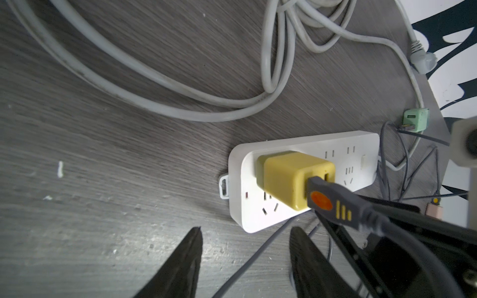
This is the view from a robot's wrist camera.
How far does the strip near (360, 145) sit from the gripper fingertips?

20.2 cm away.

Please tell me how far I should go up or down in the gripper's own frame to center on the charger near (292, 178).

Shift 2.2 cm up.

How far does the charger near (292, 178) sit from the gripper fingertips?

4.5 cm away.

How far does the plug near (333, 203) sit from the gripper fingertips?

5.7 cm away.

